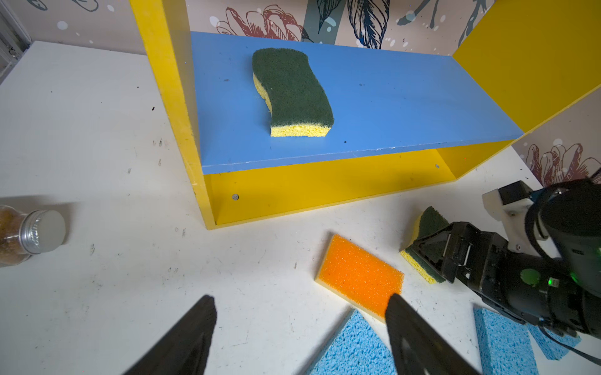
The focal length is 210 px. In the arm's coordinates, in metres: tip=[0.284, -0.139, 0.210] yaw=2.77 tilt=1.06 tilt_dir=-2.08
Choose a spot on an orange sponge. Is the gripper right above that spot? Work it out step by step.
Orange sponge: at (353, 274)
Spot straight below the gripper: (258, 322)
Offset right in the picture ≈ 0.125 m
Offset up in the picture ≈ 0.053 m
Picture right, in the arm's axes = (cos(yaw), sin(yaw)) = (cos(2.77), sin(2.77)) = (-0.932, 0.363)
Picture up, in the arm's axes = (-sin(yaw), cos(yaw)) = (-0.363, -0.932)
Move = offset right × picture right + offset up × picture up = 0.125 × (-0.932, 0.363) + 0.053 × (-0.363, -0.932) = (-0.136, -0.004) m
Target = tip + move = (0.284, -0.139) + (-0.136, -0.004) = (0.148, -0.143) m
Length of the move = √((-0.136)² + (-0.004)²) = 0.136 m
Lined up (within 0.02 m)? 0.136 ≥ 0.02, so no
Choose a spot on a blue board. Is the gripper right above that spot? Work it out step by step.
Blue board: at (408, 102)
Spot straight below the gripper: (258, 322)
Offset right in the picture ≈ 0.180 m
Offset up in the picture ≈ 0.252 m
Picture right, in the arm's axes = (cos(yaw), sin(yaw)) = (cos(2.77), sin(2.77)) = (-0.932, 0.363)
Picture up, in the arm's axes = (-sin(yaw), cos(yaw)) = (-0.363, -0.932)
Move = offset right × picture right + offset up × picture up = 0.180 × (-0.932, 0.363) + 0.252 × (-0.363, -0.932) = (-0.259, -0.170) m
Target = tip + move = (0.284, -0.139) + (-0.259, -0.170) = (0.025, -0.309) m
Length of the move = √((-0.259)² + (-0.170)²) = 0.310 m
Lined up (within 0.02 m)? 0.310 ≥ 0.02, so no
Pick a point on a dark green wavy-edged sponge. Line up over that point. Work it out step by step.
Dark green wavy-edged sponge: at (286, 83)
Spot straight below the gripper: (258, 322)
Offset right in the picture ≈ -0.004 m
Offset up in the picture ≈ 0.196 m
Picture right, in the arm's axes = (cos(yaw), sin(yaw)) = (cos(2.77), sin(2.77)) = (-0.932, 0.363)
Picture up, in the arm's axes = (-sin(yaw), cos(yaw)) = (-0.363, -0.932)
Move = offset right × picture right + offset up × picture up = -0.004 × (-0.932, 0.363) + 0.196 × (-0.363, -0.932) = (-0.067, -0.184) m
Target = tip + move = (0.284, -0.139) + (-0.067, -0.184) = (0.217, -0.323) m
Length of the move = √((-0.067)² + (-0.184)²) = 0.196 m
Lined up before the move (within 0.02 m)? 0.196 ≥ 0.02, so no
